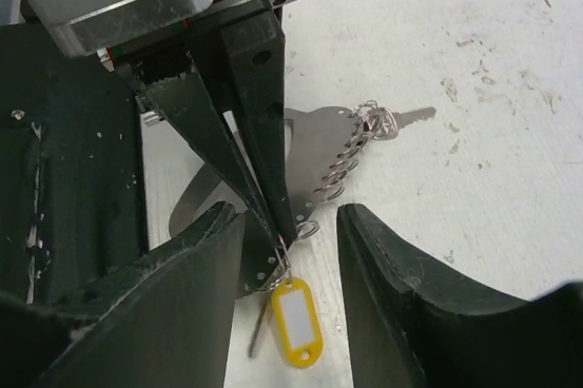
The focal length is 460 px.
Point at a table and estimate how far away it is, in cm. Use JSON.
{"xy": [540, 61], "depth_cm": 36.0}
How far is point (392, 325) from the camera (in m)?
0.07
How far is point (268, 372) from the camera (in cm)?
24.6
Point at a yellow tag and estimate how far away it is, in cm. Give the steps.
Location: (296, 319)
Opposite edges: (284, 281), (309, 366)
Size in pixels = √((309 - 284)² + (366 - 281)²) = 89 px
True size ≈ 4.7 cm
Distance from the camera = focal length · true size / size in pixels = 460 · 4.7 / 89 = 24.3 cm
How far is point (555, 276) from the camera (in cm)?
27.8
